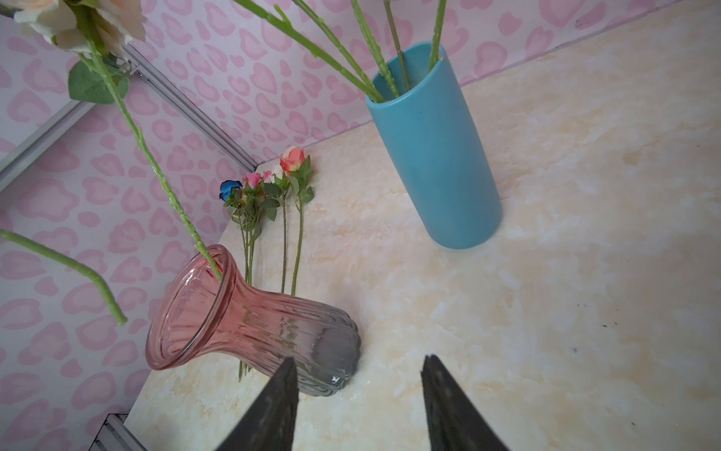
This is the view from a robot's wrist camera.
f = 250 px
Please work out how wide the blue vase near column 424, row 123 is. In centimeters, please. Use a full sentence. -> From the image, the width of the blue vase near column 424, row 123 is estimated at 8.2 cm.
between the dark blue bloom and the tall stem near column 299, row 199 which is further from camera
Use a full sentence. -> Of the two, the dark blue bloom and the tall stem near column 299, row 199, the farther is the dark blue bloom.
Distance, the dark blue bloom near column 229, row 185 to the pink vase near column 231, row 318, in centimeters? Use a full sentence. -> The Euclidean distance from the dark blue bloom near column 229, row 185 to the pink vase near column 231, row 318 measures 58.4 cm.
Camera distance of the blue vase near column 424, row 123, in centimeters? Use a full sentence. -> From the lens, the blue vase near column 424, row 123 is about 20.2 cm away.
